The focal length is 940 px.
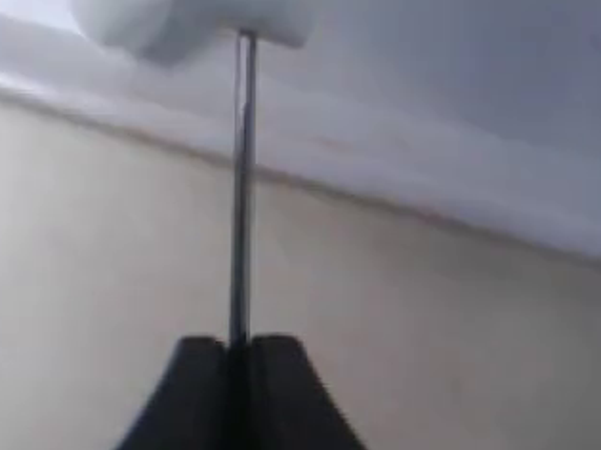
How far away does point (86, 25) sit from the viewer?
0.205 meters

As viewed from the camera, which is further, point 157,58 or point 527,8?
point 157,58

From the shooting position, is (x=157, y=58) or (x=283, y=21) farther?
(x=157, y=58)

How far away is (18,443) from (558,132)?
0.132 m

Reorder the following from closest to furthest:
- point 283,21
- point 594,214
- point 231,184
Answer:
point 283,21 < point 594,214 < point 231,184

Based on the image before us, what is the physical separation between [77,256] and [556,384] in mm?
104

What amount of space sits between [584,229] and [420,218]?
31 mm

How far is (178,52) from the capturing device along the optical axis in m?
0.210

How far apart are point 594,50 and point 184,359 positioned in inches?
4.55

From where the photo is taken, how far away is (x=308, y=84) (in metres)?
0.200

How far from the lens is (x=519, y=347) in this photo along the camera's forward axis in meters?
0.184

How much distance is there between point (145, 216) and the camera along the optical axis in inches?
8.20

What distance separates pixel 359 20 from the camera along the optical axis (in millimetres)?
199

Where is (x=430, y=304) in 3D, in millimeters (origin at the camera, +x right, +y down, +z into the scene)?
(25, 15, 189)

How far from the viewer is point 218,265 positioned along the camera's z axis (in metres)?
0.202

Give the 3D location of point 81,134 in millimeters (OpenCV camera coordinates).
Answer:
(-51, -21, 216)

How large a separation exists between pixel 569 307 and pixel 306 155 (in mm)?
58

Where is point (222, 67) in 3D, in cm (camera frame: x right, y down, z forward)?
(-1.7, -3.5, 20.6)

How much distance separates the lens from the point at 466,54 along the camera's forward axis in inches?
7.57

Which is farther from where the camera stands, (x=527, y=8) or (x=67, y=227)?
(x=67, y=227)

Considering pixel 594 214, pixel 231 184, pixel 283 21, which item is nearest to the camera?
pixel 283 21

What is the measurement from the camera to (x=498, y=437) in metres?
0.183

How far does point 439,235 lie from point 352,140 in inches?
1.03
